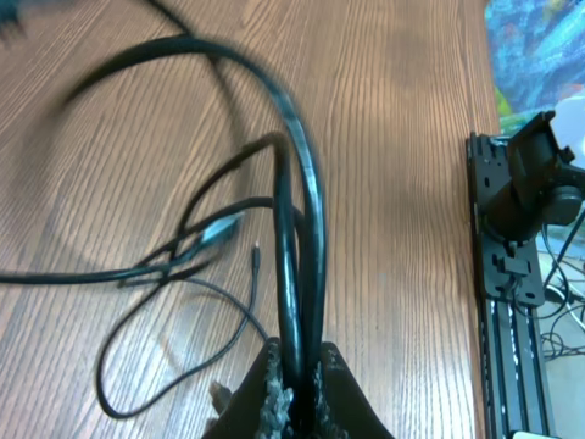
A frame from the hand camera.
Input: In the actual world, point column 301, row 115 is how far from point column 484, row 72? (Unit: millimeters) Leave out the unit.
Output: 339
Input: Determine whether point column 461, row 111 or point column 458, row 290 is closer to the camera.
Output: point column 458, row 290
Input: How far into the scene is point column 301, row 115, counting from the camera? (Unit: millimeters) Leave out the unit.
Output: 544
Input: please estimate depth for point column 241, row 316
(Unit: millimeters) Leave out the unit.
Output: 400
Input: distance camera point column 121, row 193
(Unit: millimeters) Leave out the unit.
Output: 455
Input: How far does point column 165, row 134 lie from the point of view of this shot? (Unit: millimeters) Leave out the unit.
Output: 504
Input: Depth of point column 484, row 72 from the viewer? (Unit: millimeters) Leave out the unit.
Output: 644
